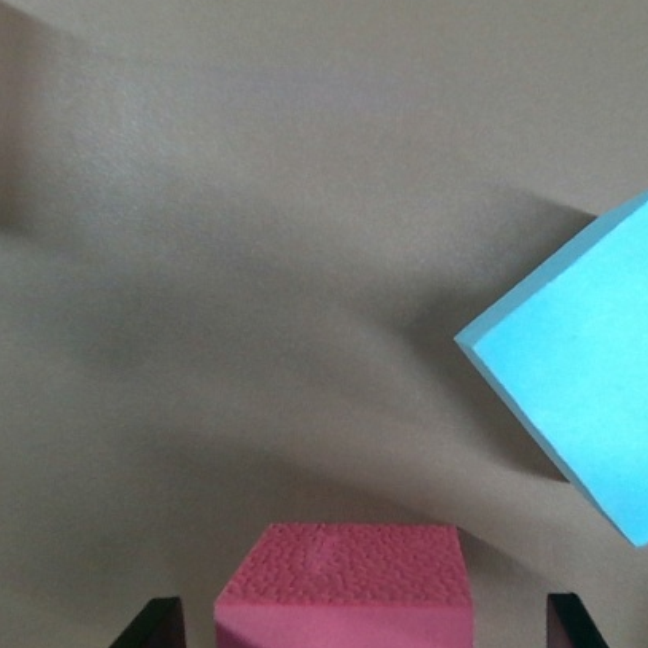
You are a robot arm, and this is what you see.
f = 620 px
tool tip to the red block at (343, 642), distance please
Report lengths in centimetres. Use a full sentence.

From the end effector fingertips to the red block at (343, 642) it is 2.6 cm.

